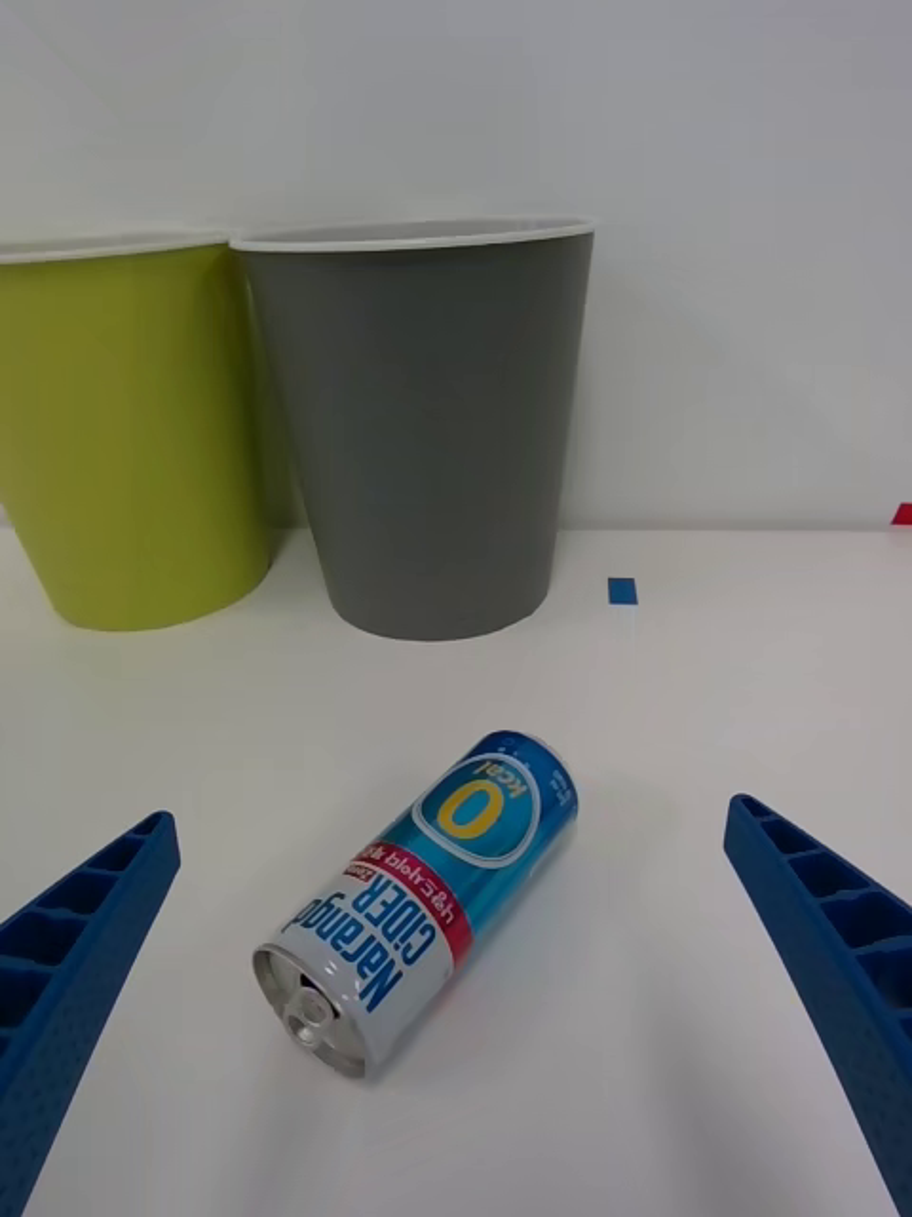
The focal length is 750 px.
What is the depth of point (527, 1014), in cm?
26.1
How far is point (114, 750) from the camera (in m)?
0.390
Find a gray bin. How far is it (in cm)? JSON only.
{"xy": [428, 411], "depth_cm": 38.2}
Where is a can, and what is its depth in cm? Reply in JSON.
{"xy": [352, 970], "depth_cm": 22.6}
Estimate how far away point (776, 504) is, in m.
0.586
